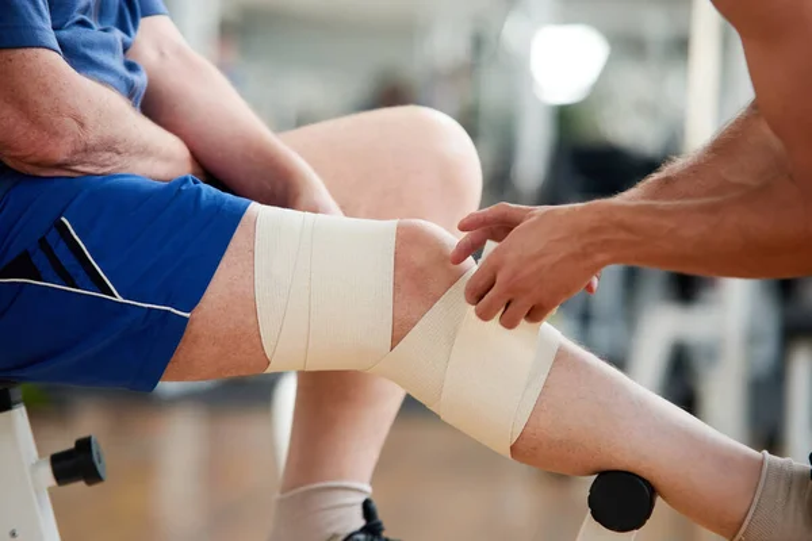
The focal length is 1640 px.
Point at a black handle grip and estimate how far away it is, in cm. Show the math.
Location: (621, 501)
Edge pixels: (589, 495), (652, 507)
Size in the image = √((652 - 589)² + (507 - 495)²) = 64 px
Actual size ≈ 6.2 cm
Depth = focal length · actual size / size in the image = 1640 · 6.2 / 64 = 158.9 cm
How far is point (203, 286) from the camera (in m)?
1.588
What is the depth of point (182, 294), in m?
1.583
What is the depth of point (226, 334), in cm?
159.9
